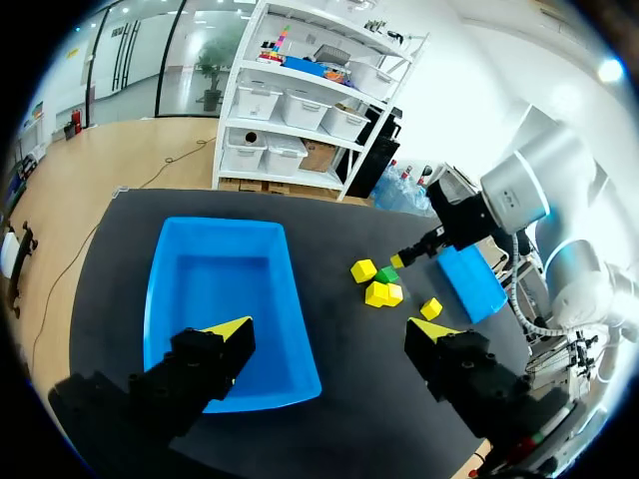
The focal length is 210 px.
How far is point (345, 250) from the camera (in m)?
0.42
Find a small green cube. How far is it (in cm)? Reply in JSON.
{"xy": [386, 274], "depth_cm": 37.7}
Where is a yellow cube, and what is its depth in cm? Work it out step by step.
Location: (362, 269)
Opposite edges: (352, 275), (374, 265)
Span in the image = √((374 − 352)² + (275 − 265)²) = 24 px
Actual span ≈ 4.4 cm
Depth = focal length × actual span / span in the image = 210 × 4.4 / 24 = 38.5 cm
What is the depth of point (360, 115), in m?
1.36
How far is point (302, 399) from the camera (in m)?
0.15
